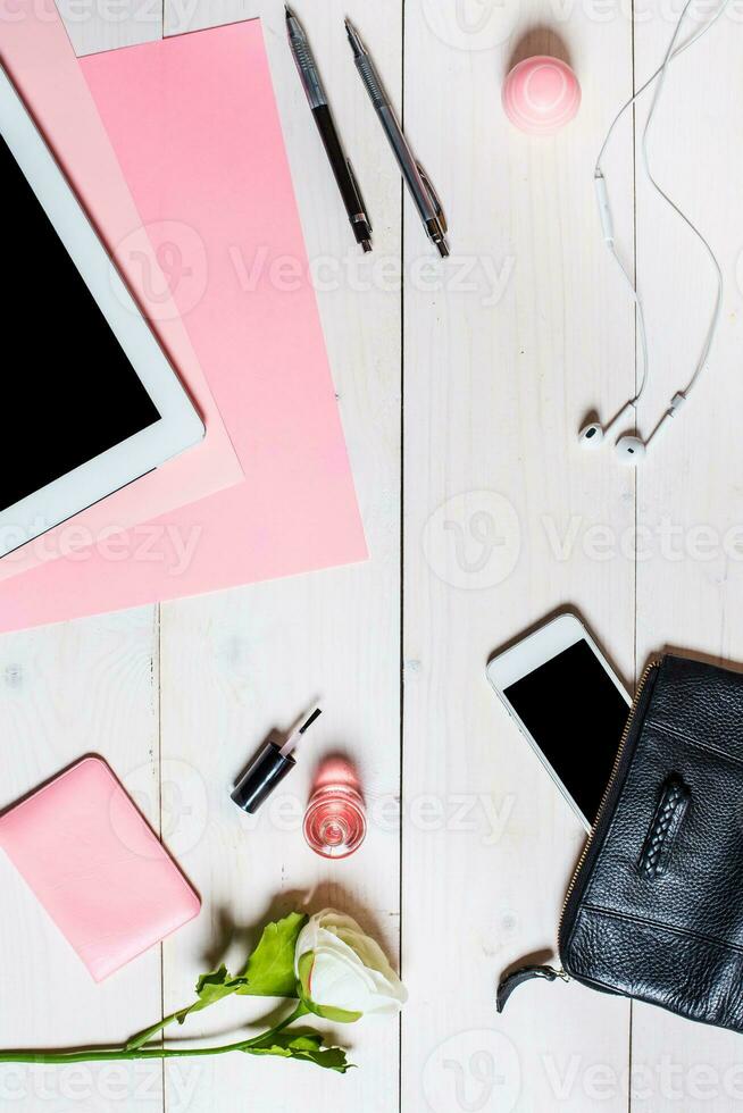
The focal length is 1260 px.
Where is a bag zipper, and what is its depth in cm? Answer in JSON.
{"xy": [606, 797], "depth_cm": 71.9}
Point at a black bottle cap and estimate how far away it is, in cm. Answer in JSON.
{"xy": [261, 777], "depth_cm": 72.4}
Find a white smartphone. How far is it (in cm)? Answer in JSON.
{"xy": [565, 708], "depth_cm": 73.2}
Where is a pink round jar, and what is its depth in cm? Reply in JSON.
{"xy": [541, 94], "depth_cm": 71.0}
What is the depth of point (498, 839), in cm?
73.8
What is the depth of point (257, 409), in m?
0.73
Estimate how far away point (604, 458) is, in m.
0.74
